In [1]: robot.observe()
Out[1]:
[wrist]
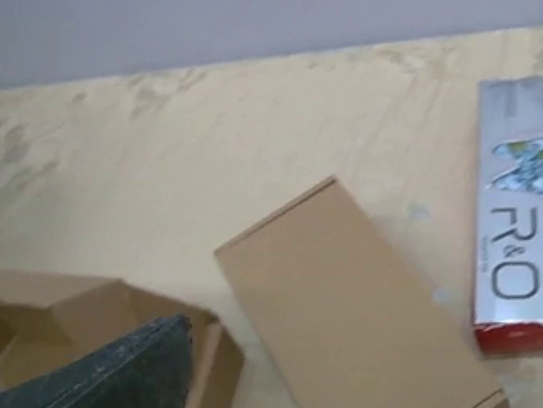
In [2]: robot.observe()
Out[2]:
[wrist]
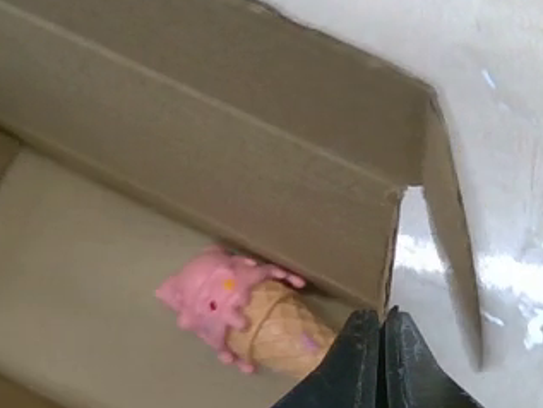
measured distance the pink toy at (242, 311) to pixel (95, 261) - 82 mm.
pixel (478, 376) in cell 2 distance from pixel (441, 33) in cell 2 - 144 mm.
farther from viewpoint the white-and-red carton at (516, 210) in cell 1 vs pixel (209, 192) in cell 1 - Pixel (209, 192) in cell 1.
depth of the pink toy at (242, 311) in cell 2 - 242 mm.
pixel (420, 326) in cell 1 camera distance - 352 mm.
